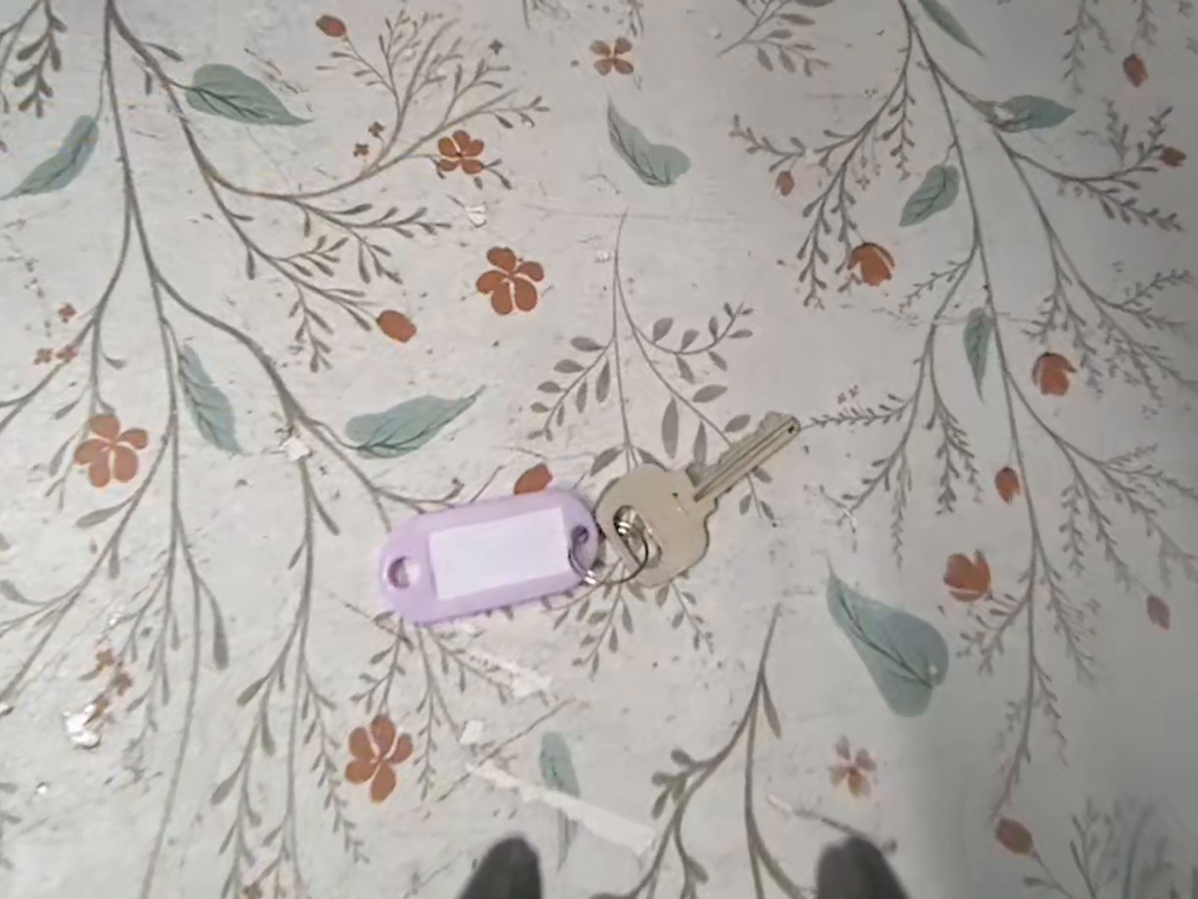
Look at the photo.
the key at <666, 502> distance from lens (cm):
23.2
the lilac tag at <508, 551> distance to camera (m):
0.221
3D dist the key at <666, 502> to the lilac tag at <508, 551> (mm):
37
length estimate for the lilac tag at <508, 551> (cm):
4.9
